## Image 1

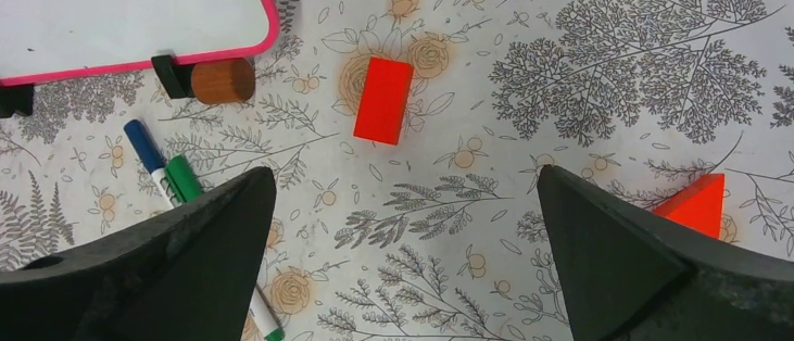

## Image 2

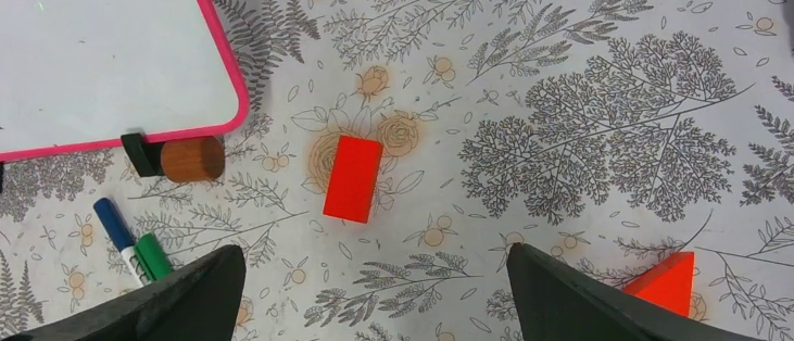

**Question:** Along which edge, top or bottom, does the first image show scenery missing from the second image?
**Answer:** Bottom

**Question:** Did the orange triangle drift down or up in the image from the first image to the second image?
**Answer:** Down

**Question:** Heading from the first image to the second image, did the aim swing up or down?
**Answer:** Up

